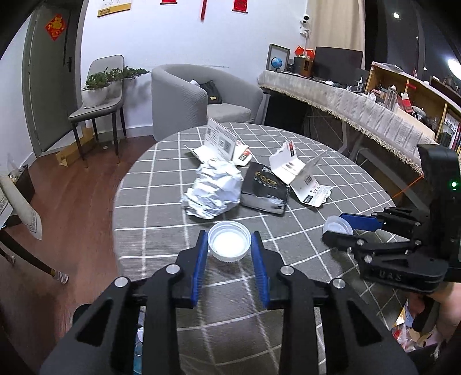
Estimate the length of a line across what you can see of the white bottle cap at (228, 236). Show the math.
Real size ≈ 3.1 cm
Endpoints: (228, 220), (230, 262)
Apparent size = √((230 − 228)² + (262 − 220)²) = 42 px
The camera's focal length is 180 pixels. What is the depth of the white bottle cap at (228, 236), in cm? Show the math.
Depth = focal length × real size / apparent size = 180 × 3.1 / 42 = 13.3 cm
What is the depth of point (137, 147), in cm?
129.7
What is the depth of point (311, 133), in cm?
153.8
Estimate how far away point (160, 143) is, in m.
0.293
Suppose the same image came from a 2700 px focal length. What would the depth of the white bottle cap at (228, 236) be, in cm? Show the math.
Depth = focal length × real size / apparent size = 2700 × 3.1 / 42 = 199.3 cm
